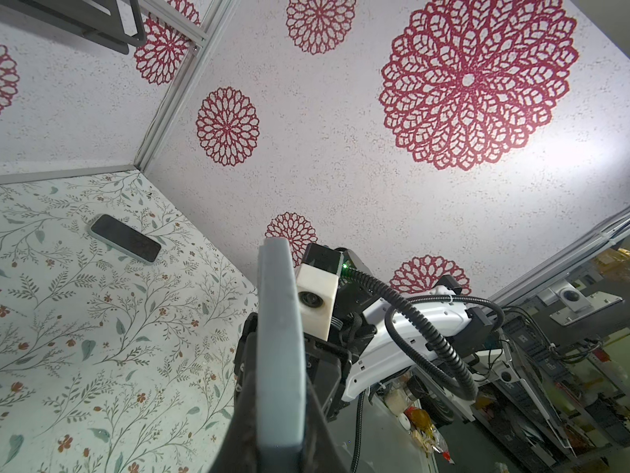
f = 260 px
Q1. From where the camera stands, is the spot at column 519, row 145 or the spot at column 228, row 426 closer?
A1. spot at column 228, row 426

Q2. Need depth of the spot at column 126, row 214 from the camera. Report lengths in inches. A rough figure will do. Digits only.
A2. 24

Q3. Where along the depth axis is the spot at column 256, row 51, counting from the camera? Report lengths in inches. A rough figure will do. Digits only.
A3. 28

